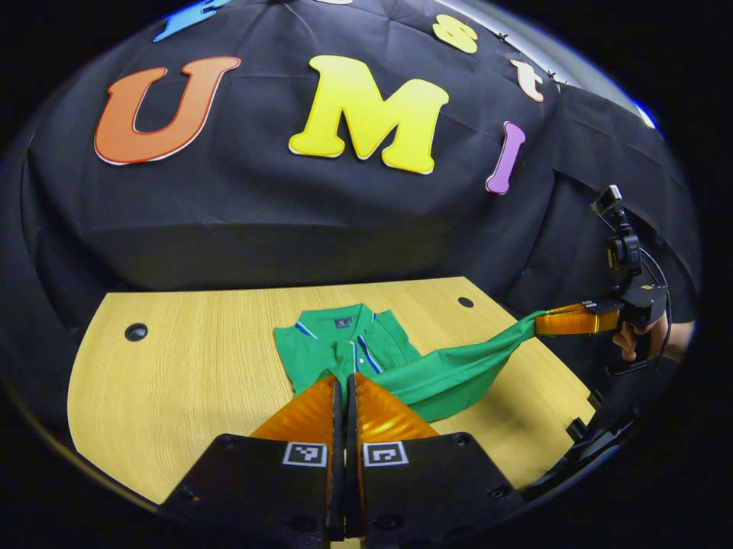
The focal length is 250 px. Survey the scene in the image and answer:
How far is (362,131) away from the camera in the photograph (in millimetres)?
426

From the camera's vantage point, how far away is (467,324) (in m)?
0.54

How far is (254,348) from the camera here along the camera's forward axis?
1.195ft

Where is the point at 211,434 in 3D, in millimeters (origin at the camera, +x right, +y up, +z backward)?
(-195, -236, -201)

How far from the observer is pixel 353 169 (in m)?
0.47

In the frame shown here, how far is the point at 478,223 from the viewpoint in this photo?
0.69 meters

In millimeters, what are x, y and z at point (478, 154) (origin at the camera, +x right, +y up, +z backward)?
(305, 363, -531)

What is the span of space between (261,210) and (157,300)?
333 mm

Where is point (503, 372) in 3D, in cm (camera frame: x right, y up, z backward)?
(28.5, -22.2, -40.5)

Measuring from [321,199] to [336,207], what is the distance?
3.8 cm

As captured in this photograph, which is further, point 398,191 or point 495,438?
point 398,191

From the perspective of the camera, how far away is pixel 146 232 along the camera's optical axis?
341mm

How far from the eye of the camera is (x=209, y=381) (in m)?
0.28

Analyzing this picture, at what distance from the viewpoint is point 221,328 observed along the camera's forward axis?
389 millimetres

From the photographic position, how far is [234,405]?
0.26 metres

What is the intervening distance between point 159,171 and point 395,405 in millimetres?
539

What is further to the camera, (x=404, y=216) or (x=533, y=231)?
(x=533, y=231)

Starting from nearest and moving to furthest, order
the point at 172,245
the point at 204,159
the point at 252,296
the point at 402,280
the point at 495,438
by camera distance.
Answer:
the point at 495,438 → the point at 204,159 → the point at 172,245 → the point at 252,296 → the point at 402,280

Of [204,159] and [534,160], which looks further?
[534,160]

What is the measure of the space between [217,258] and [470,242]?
2.310 ft

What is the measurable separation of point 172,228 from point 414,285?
614 millimetres

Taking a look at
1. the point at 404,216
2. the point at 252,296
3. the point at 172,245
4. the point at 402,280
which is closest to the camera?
the point at 172,245
